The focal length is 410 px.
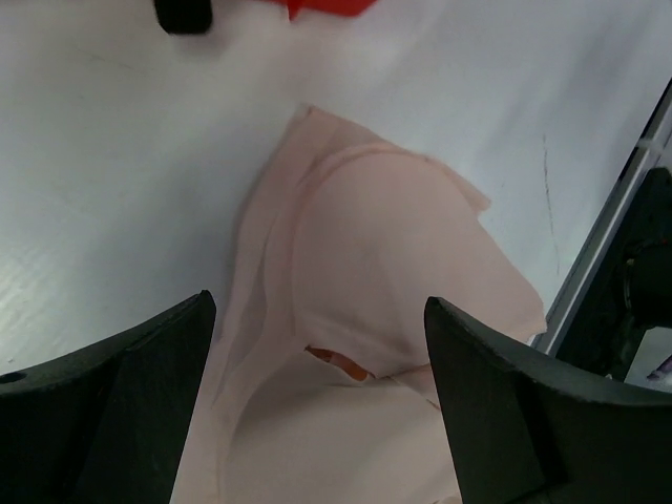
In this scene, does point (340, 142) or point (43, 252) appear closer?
point (43, 252)

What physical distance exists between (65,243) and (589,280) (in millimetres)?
332

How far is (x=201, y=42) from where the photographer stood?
179mm

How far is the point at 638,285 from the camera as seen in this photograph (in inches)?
11.77

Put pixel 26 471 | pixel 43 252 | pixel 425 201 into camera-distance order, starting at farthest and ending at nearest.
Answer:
pixel 425 201
pixel 43 252
pixel 26 471

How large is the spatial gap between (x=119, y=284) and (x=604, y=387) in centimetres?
16.6

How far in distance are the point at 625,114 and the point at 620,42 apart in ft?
0.184

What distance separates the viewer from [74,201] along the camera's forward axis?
159 mm

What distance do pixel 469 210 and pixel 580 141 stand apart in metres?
0.125

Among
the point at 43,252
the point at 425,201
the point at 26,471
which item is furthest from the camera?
the point at 425,201

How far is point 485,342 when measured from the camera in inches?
3.87

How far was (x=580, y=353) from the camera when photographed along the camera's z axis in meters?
0.293

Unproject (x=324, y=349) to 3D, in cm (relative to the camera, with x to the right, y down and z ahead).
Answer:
(-0.5, 4.6, 19.8)

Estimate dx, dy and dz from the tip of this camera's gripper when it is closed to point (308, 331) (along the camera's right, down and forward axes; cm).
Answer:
(-0.7, 1.9, 4.6)

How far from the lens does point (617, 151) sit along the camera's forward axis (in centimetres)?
32.3

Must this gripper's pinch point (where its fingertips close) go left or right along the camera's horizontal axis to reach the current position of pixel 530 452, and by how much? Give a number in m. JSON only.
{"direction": "right", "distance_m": 0.040}

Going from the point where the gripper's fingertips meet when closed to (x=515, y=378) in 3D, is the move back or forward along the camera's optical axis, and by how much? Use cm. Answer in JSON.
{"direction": "back", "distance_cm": 7.2}

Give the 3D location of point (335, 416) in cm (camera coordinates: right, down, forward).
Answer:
(0.1, 8.0, 20.4)

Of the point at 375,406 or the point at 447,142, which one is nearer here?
the point at 375,406

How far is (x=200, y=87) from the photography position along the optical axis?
17.9cm

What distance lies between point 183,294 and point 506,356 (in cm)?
13.6

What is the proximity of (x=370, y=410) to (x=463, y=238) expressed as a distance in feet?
0.371

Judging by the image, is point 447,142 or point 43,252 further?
point 447,142

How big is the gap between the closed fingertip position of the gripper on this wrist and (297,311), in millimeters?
47

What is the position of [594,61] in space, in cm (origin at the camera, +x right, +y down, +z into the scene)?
(19.6, -14.6, 30.6)

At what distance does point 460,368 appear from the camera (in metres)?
0.110

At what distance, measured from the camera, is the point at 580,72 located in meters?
0.299
